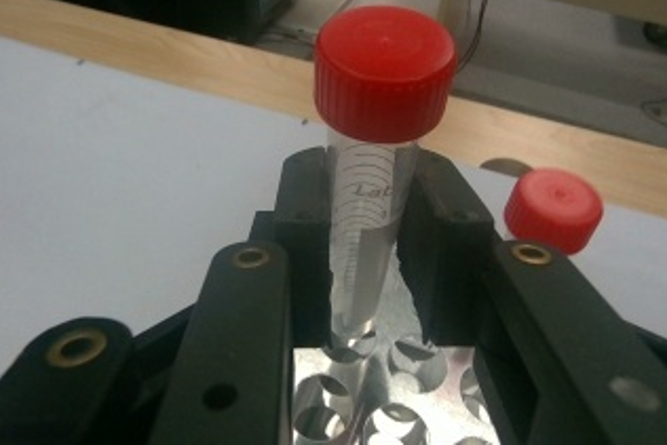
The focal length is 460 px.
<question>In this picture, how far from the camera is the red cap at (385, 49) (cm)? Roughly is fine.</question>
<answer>About 6 cm</answer>
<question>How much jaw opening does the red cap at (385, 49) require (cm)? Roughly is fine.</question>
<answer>About 2 cm</answer>
